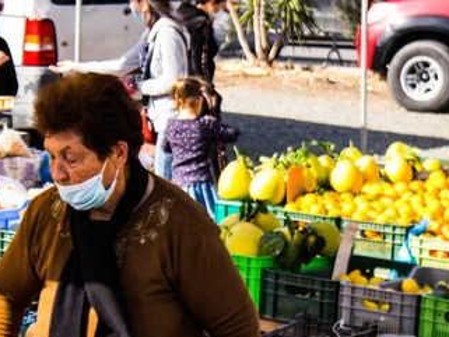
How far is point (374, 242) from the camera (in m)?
11.529
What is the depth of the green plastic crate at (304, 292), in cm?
1022.8
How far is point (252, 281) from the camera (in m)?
10.480
